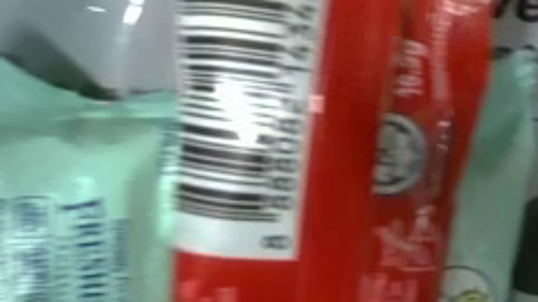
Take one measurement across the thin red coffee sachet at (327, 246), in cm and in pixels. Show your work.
Real size ≈ 2.8 cm
Opposite edges: (175, 236), (445, 254)
Apparent size = √((445 − 175)² + (254 − 236)²) = 271 px
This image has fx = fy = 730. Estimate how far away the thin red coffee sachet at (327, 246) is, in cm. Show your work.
Distance from the camera = focal length × real size / apparent size = 730 × 2.8 / 271 = 7.5 cm
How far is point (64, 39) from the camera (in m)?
0.098
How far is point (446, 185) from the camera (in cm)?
7.5
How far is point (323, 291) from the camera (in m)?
0.075
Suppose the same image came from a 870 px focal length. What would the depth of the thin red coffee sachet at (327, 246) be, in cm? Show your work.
Distance from the camera = focal length × real size / apparent size = 870 × 2.8 / 271 = 9.0 cm
